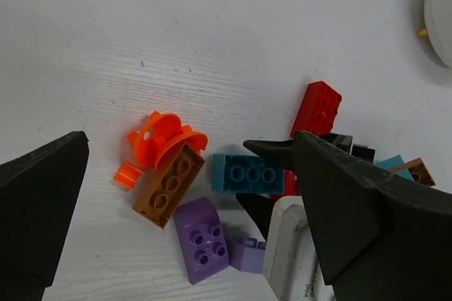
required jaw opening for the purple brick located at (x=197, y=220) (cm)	3.5
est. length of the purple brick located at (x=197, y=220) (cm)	5.7
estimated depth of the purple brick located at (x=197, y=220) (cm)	27.2
